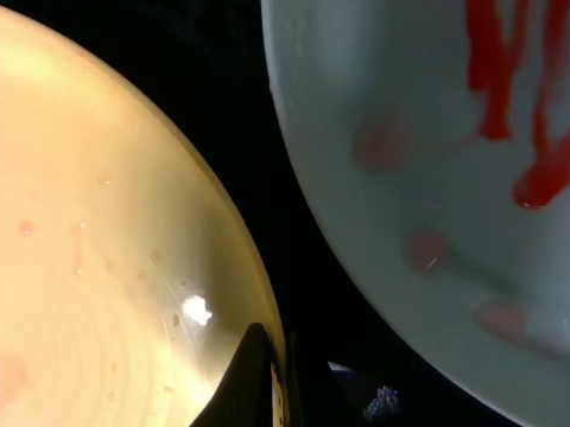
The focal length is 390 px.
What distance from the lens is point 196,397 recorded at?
0.102m

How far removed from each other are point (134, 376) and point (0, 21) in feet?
0.319

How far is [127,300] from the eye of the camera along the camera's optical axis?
102 mm

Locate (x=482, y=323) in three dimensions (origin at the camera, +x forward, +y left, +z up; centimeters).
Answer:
(8.7, -4.3, -2.4)

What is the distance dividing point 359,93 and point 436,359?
0.197 ft

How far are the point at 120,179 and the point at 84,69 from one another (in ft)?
0.090

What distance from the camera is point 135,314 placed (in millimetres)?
102

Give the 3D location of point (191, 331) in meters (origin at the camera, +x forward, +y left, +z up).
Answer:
(0.099, 0.024, -0.031)

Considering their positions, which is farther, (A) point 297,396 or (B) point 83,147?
(B) point 83,147

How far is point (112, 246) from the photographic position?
3.90 inches

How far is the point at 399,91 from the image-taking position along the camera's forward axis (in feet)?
0.257

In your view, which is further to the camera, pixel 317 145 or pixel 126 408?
pixel 126 408

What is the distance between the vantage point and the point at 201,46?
91 mm

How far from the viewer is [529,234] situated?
8.5cm

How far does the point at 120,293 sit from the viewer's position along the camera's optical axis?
10.2 cm

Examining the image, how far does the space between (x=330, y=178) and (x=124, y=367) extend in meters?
0.079
